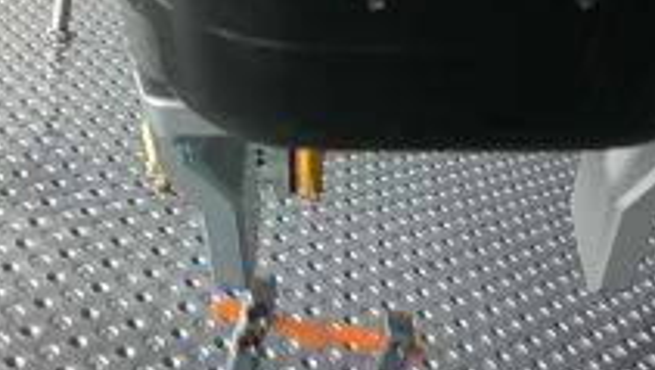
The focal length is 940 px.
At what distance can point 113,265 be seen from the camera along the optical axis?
45.9cm

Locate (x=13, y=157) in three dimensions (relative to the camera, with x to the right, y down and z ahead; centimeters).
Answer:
(-16.9, -1.5, 51.5)

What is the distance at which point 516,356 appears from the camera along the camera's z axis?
0.479m

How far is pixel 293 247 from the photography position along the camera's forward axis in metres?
0.513

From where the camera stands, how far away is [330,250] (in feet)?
1.702

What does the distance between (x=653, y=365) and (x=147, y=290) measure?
0.272m

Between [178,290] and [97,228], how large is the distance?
0.061 m

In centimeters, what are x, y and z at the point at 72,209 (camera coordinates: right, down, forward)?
(-13.0, 1.3, 48.6)

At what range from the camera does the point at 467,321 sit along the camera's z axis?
494 mm

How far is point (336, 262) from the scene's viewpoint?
1.681 ft

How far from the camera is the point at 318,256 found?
0.511m

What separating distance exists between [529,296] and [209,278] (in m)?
0.185

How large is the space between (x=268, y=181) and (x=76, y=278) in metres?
0.151

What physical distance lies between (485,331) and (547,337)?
0.132 ft

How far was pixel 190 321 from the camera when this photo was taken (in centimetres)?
43.5

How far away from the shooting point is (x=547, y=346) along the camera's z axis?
0.494m

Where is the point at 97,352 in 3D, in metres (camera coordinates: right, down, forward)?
(-0.097, 0.071, 0.401)
